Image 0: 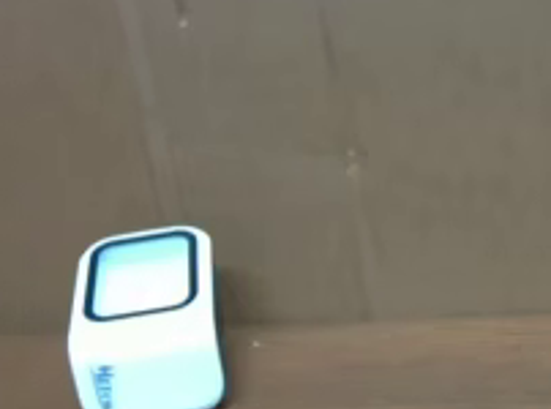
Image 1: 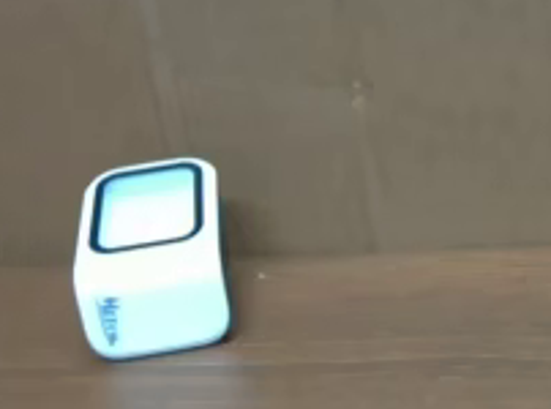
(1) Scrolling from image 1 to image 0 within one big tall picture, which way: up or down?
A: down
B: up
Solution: B: up
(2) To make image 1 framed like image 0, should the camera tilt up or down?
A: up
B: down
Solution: A: up
